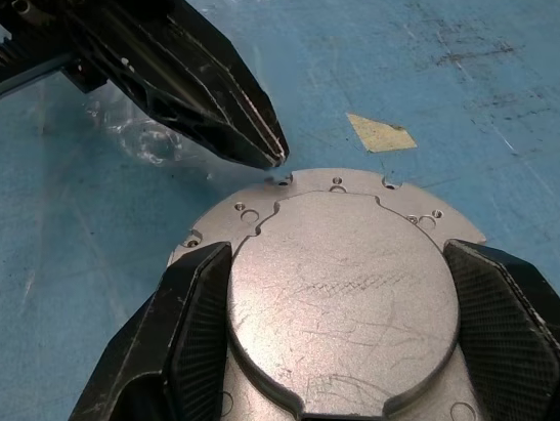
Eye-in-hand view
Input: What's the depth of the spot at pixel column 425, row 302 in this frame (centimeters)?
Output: About 9.0 centimeters.
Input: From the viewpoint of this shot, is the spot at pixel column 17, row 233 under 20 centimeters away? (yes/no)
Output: Yes
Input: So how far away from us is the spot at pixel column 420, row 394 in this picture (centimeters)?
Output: Around 8.0 centimeters.
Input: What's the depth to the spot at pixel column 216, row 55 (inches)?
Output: The spot at pixel column 216, row 55 sits about 4.8 inches away.
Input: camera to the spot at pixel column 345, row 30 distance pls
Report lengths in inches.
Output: About 9.9 inches.
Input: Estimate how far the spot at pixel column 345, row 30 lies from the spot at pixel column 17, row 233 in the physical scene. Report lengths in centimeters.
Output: Roughly 20.8 centimeters.
